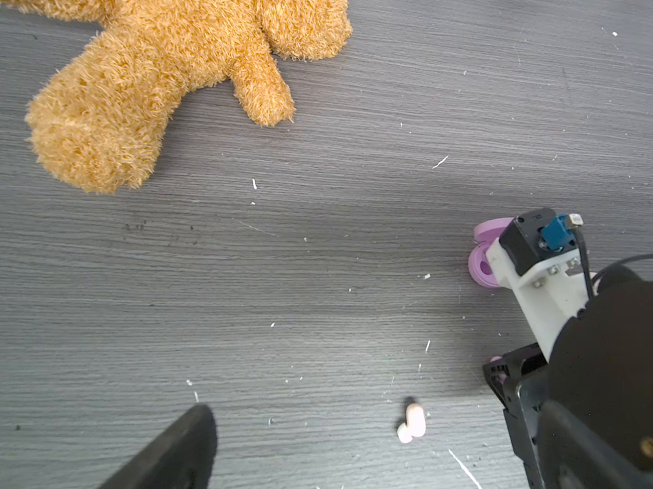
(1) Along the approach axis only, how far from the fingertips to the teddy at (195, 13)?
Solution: 0.255 meters
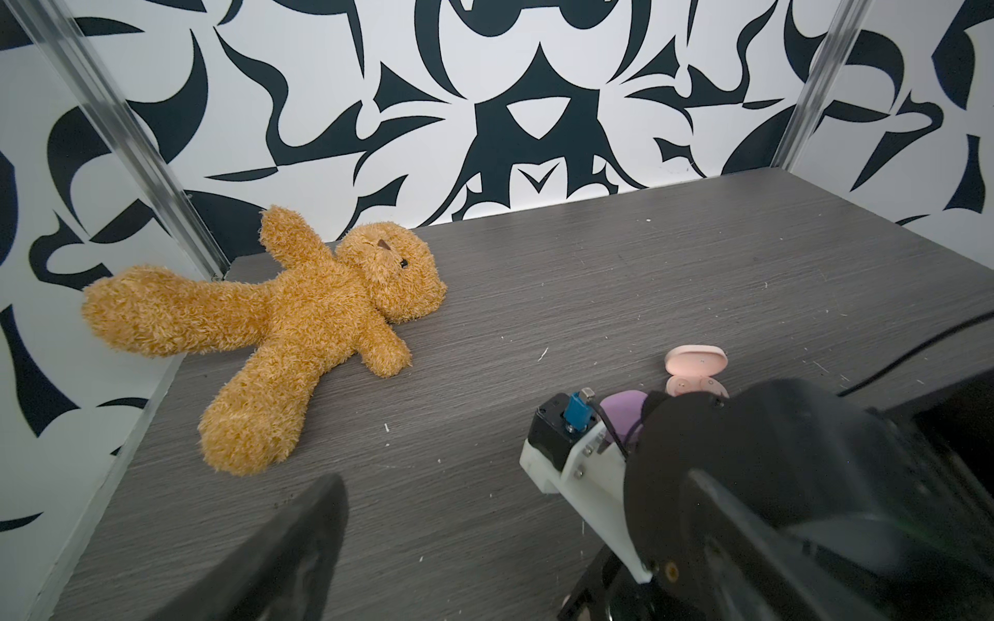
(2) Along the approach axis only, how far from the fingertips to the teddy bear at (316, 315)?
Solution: 0.266 meters
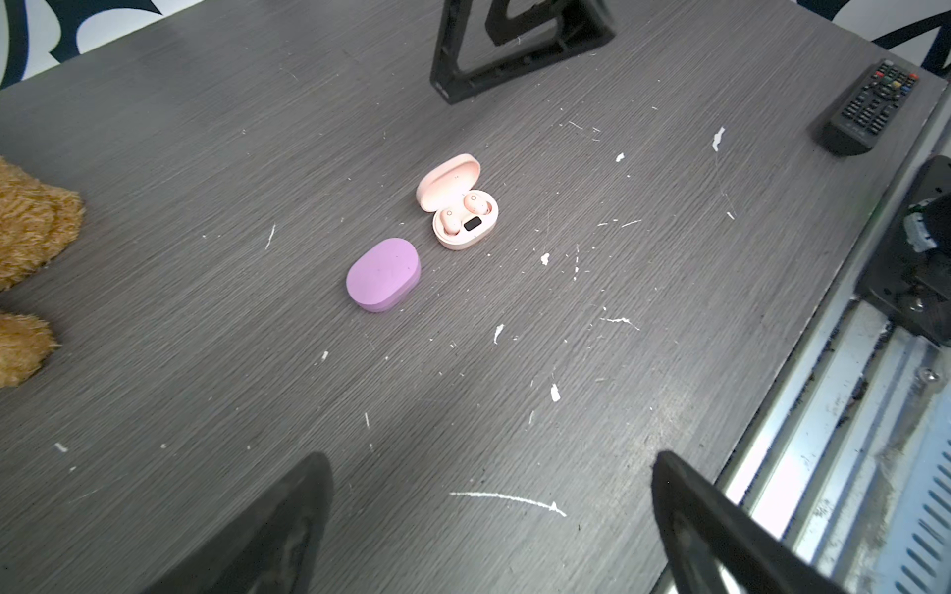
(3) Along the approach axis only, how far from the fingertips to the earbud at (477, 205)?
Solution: 0.222 meters
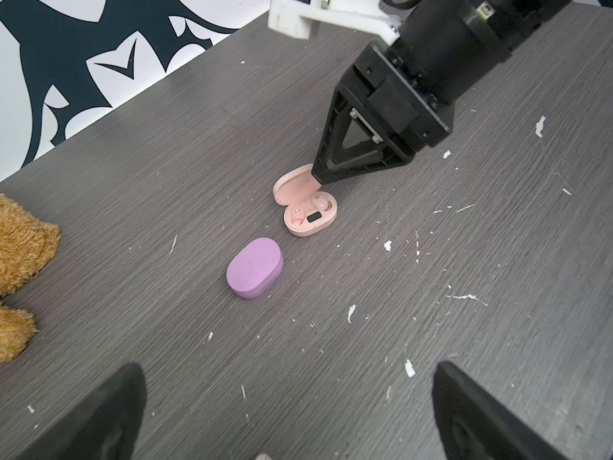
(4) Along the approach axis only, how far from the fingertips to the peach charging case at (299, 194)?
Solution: 0.233 meters
